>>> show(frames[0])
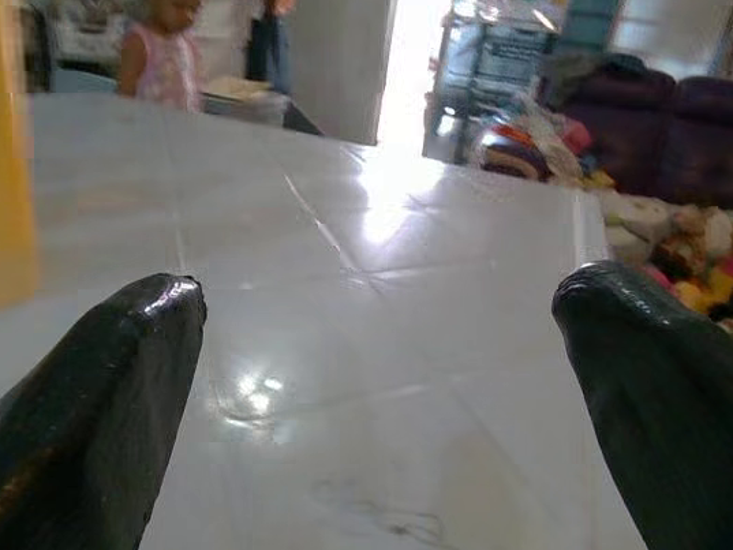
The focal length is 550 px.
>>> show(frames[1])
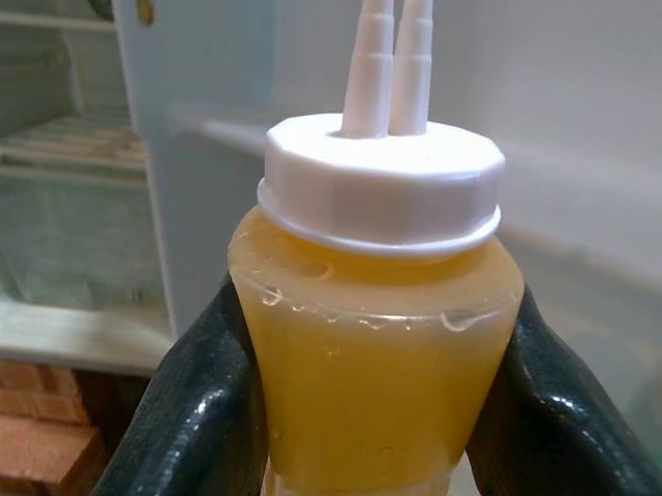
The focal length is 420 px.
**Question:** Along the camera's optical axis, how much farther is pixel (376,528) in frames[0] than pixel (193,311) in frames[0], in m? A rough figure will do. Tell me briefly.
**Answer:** 0.08 m.

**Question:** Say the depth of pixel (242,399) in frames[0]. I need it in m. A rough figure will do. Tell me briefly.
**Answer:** Approximately 0.22 m.

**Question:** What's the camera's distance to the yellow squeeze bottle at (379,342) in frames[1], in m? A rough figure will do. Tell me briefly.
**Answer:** I'd say 0.05 m.

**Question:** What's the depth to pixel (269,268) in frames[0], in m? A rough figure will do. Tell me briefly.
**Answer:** Around 0.33 m.

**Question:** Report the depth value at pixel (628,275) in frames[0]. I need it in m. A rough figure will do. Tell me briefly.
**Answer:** Around 0.09 m.

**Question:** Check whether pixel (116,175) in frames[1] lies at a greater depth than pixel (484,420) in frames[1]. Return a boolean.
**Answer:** True

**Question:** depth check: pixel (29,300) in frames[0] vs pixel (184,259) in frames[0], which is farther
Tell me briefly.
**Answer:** Pixel (184,259) in frames[0] is the farther one.

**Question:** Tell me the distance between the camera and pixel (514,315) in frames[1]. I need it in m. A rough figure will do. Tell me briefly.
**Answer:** Approximately 0.06 m.

